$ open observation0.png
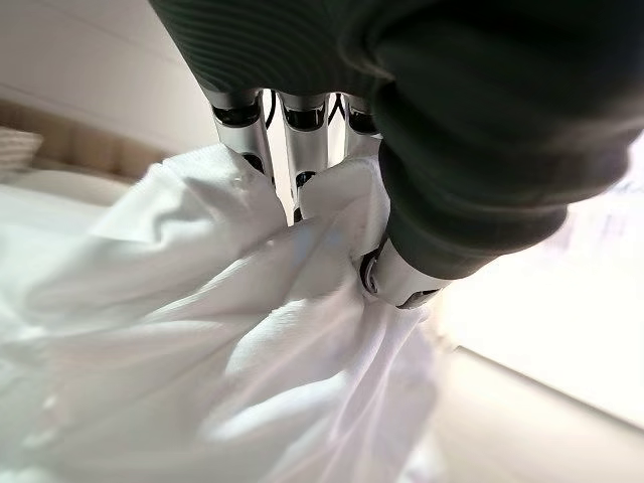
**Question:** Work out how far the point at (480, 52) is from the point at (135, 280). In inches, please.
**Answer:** approx 3.9 in

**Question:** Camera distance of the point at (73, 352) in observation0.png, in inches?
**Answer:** Depth: 3.7 in.

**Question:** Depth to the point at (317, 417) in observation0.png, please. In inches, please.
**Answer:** Its depth is about 4.0 in.

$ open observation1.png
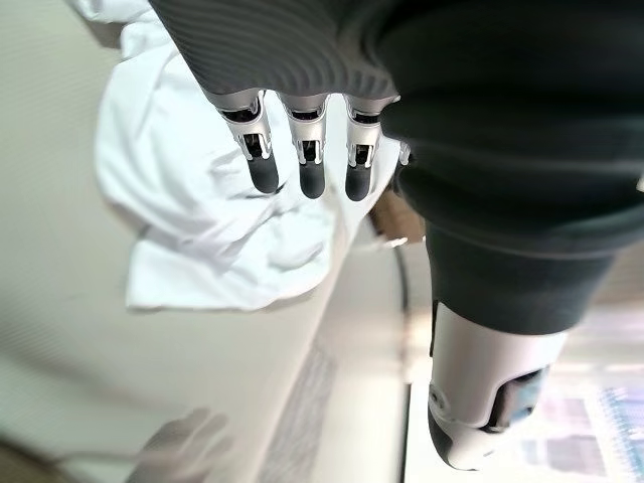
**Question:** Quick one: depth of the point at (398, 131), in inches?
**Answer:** Looks like 2.4 in.

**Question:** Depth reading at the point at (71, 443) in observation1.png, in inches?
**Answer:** Depth: 12.5 in.

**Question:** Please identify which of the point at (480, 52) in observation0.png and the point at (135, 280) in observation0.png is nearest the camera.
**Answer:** Looks like the point at (480, 52) in observation0.png.

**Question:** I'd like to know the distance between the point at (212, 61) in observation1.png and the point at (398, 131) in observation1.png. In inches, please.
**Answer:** I get 1.8 in.

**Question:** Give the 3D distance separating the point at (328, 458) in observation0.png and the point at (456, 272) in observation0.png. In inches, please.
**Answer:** Around 3.1 in, point to point.

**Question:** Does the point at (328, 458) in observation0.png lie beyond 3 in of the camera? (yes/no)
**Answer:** Yes.

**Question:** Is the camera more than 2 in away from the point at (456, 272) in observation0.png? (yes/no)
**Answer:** Yes.

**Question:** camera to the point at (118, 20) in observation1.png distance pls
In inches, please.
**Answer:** Depth: 12.3 in.

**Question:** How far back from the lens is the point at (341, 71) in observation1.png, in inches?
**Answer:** Its depth is about 2.7 in.

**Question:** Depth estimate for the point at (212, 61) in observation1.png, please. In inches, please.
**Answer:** Looks like 2.8 in.

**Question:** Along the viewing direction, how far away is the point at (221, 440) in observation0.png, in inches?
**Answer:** 3.9 in, roughly.

